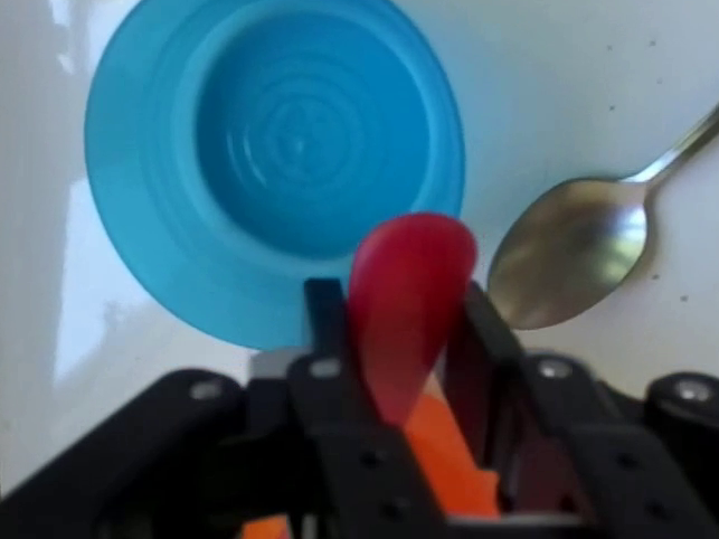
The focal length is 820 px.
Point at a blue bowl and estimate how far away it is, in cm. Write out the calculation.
Position in the image: (274, 122)
Edge pixels: (120, 255), (407, 17)
Span in pixels = √((407 − 120)² + (255 − 17)²) = 373 px
Real span ≈ 11.7 cm
Distance from the camera = focal length × real span / span in pixels = 820 × 11.7 / 373 = 25.7 cm
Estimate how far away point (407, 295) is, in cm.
15.7
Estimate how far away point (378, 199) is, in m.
0.272
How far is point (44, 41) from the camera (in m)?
0.314
